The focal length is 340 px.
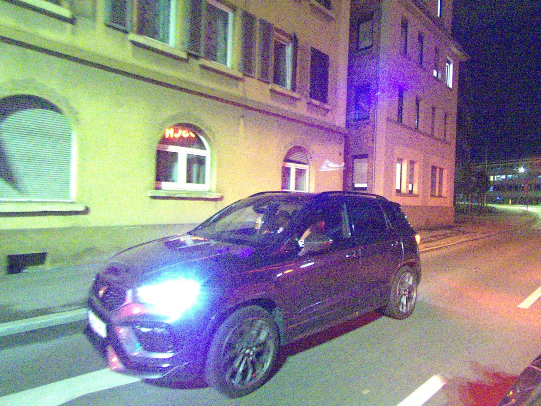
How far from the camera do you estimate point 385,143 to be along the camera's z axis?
14476 mm

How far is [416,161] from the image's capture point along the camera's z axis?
17115 millimetres

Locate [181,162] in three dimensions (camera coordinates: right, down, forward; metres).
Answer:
(-2.15, -0.95, 8.13)

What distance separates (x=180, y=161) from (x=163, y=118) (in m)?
1.07

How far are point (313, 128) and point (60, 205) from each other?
766 centimetres

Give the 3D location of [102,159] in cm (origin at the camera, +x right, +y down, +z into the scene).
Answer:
(-332, -83, 665)

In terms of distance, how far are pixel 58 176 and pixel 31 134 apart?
81 centimetres

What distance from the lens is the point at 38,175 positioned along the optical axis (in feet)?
20.0

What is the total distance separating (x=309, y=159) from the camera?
37.1 feet

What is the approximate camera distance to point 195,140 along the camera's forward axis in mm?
8684

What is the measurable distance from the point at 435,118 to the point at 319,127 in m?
10.8

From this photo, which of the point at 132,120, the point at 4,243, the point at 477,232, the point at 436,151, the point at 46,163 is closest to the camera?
the point at 4,243

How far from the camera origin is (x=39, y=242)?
19.4ft

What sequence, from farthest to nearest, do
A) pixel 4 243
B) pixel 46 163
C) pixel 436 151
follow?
pixel 436 151 → pixel 46 163 → pixel 4 243

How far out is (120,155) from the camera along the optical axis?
6.87 meters

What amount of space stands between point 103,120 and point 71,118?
0.56m

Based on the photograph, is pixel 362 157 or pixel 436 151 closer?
pixel 362 157

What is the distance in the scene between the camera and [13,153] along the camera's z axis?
19.1 ft

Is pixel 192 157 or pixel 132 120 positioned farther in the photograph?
pixel 192 157

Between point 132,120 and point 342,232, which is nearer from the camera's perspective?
point 342,232

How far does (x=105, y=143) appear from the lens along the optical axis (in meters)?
6.67

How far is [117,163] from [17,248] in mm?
2245

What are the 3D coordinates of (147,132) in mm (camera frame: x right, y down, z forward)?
(-2665, -1466, 7252)
